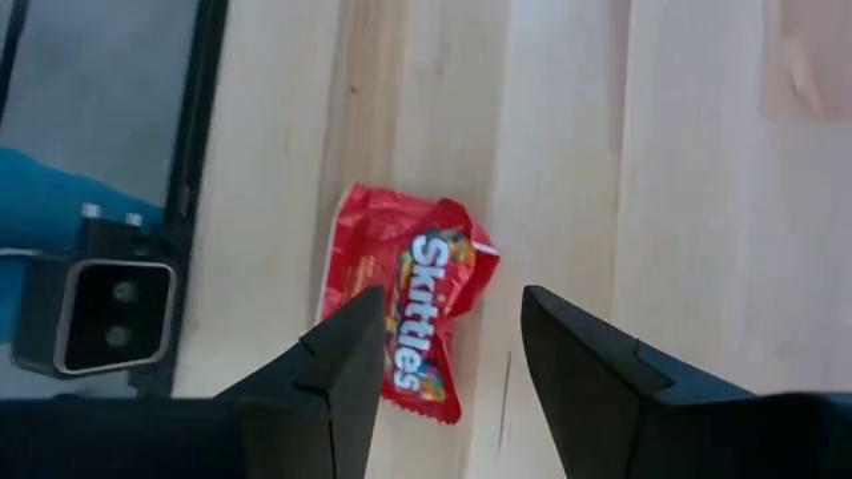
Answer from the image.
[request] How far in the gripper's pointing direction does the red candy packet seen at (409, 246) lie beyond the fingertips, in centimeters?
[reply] About 5.7 centimeters.
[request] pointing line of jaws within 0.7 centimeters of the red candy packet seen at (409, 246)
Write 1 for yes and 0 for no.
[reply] 0
